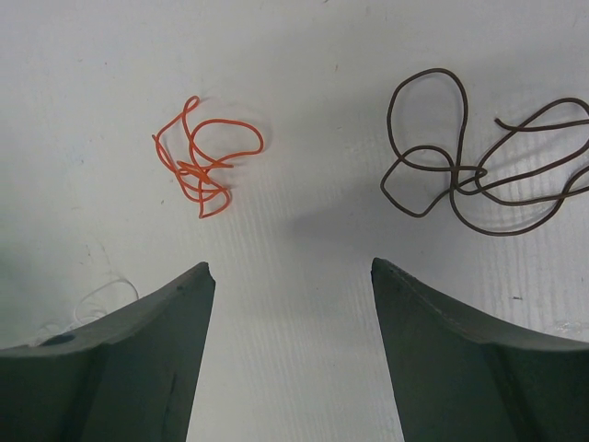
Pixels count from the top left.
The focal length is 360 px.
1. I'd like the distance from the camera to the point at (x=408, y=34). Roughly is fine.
17cm
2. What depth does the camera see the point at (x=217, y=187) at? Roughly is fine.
22cm
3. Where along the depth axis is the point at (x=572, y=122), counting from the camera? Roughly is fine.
15cm
